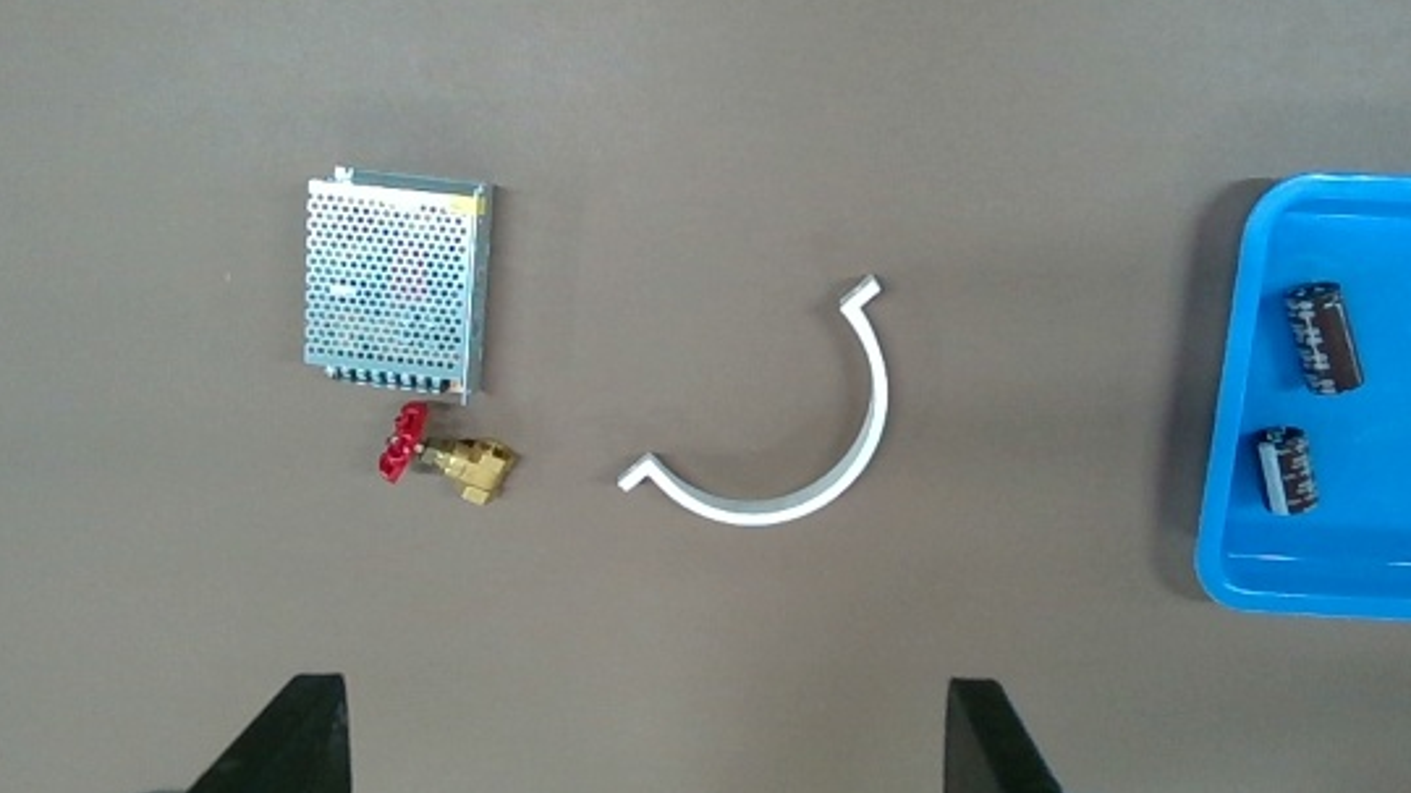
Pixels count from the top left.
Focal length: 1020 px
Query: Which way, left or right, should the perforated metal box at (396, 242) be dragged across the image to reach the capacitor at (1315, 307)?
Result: right
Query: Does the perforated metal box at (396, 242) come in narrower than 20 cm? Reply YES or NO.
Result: YES
